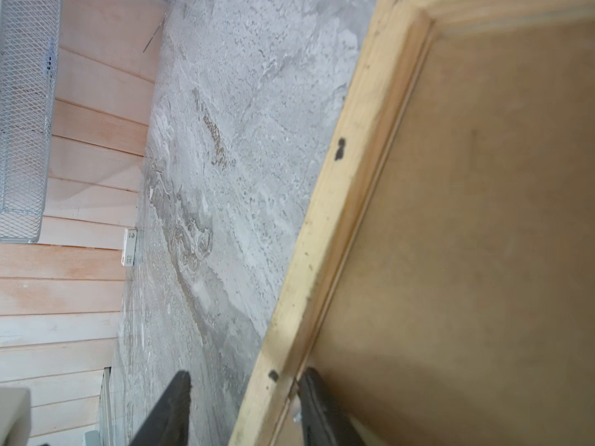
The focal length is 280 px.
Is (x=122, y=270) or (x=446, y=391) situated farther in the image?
(x=122, y=270)

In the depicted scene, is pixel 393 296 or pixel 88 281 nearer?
pixel 393 296

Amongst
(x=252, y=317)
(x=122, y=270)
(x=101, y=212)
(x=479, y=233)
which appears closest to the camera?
(x=479, y=233)

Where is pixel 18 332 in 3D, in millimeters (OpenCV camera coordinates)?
(-535, 198, 440)

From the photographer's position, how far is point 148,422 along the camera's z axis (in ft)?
0.210

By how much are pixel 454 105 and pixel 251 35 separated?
0.153 m

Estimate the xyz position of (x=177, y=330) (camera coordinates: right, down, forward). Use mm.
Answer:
(-109, 90, 232)

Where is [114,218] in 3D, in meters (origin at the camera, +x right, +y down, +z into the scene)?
(-0.361, -0.009, 0.490)

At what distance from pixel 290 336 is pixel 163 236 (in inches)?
9.90

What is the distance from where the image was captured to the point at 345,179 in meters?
0.087

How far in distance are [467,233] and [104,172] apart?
56.0 centimetres

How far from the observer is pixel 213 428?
0.167 meters

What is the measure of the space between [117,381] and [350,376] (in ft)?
1.668

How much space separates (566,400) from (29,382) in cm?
78.0

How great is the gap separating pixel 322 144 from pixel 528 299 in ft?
0.270

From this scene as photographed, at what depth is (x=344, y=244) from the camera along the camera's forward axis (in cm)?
9.2

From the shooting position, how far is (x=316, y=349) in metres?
0.098

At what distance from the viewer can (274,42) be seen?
15.9 cm

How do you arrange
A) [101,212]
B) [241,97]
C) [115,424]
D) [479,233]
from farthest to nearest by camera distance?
[101,212] → [115,424] → [241,97] → [479,233]

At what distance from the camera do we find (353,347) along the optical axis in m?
0.088

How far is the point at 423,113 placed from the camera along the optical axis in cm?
8.0

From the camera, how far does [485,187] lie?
70 millimetres

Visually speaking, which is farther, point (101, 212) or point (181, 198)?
point (101, 212)
